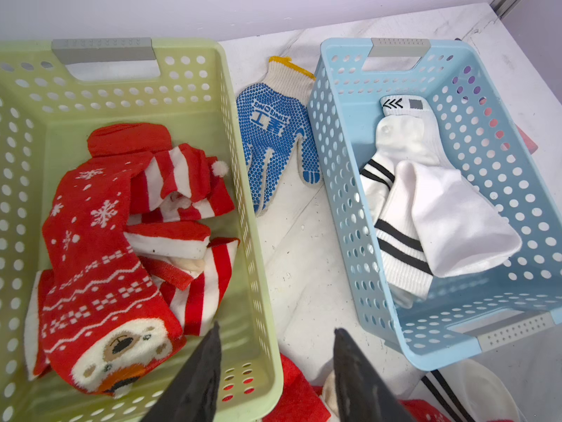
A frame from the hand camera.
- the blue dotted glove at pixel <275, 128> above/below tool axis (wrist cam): up by 0.04 m
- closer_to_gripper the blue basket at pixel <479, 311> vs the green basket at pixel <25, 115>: the blue basket
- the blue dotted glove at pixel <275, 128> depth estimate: 0.30 m
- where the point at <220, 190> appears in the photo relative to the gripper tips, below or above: above
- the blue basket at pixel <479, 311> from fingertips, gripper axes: right by 0.20 m, then down by 0.10 m, then forward by 0.10 m
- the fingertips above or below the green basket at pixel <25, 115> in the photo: below
